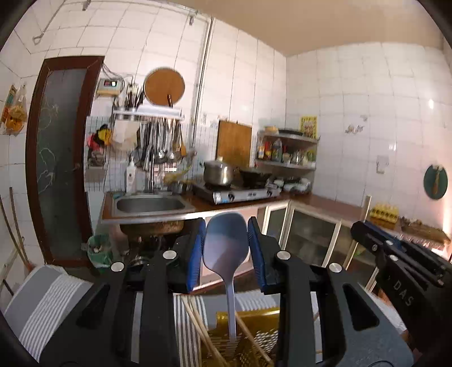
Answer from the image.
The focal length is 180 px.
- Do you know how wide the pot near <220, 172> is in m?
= 0.228
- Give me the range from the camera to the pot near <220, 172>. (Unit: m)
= 1.297
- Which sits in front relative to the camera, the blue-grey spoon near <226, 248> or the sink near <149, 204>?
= blue-grey spoon
